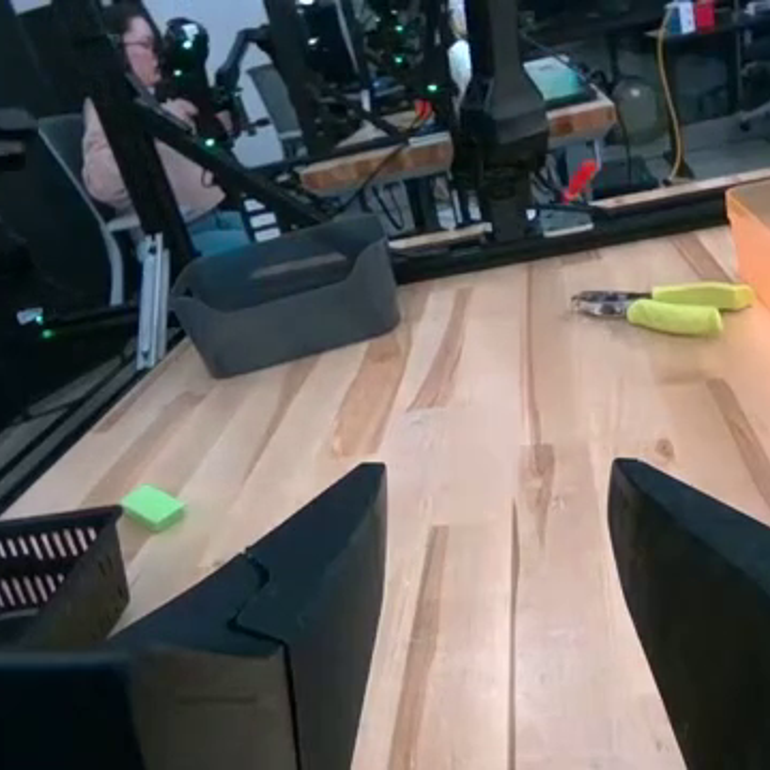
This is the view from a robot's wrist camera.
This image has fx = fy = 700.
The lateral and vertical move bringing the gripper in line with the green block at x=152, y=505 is nineteen centimetres left and seventeen centimetres down.
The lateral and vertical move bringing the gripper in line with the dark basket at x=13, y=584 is twenty-four centimetres left and seventeen centimetres down.
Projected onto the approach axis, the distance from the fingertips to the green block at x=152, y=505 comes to twenty-eight centimetres.
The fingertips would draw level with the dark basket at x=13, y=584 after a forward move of twenty-one centimetres.
